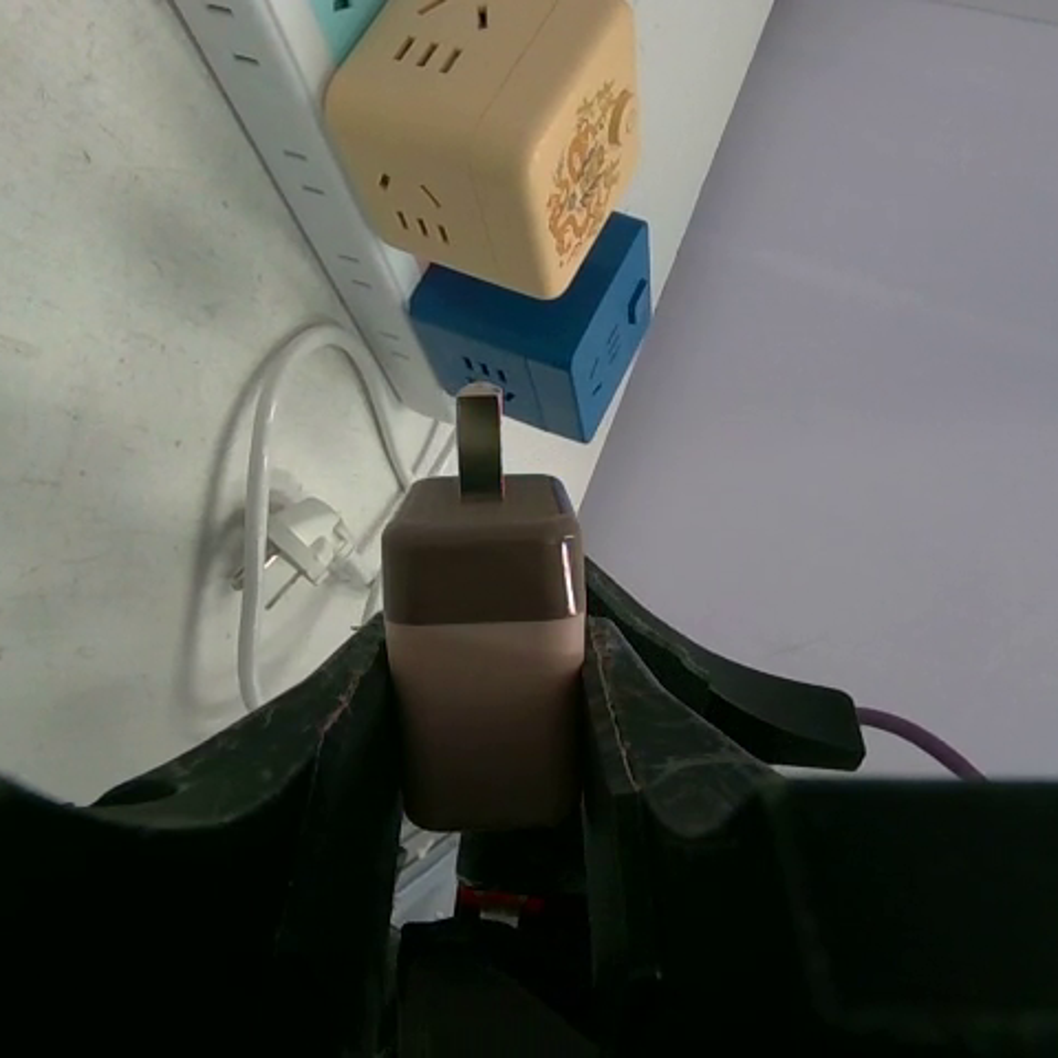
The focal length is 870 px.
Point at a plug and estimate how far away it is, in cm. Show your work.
Pixel: (483, 545)
Edges: (384, 612), (584, 601)
Size in pixels = √((584 − 384)² + (612 − 601)²) = 200 px
Real size ≈ 2.7 cm
Distance from the camera = focal length × real size ÷ size in pixels = 870 × 2.7 ÷ 200 = 11.7 cm
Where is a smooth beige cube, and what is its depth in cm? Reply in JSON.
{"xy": [483, 120], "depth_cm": 19.0}
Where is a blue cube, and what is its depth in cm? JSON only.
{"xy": [556, 353], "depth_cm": 26.3}
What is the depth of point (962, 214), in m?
0.69
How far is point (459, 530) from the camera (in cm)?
11.2
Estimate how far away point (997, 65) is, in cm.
69.0
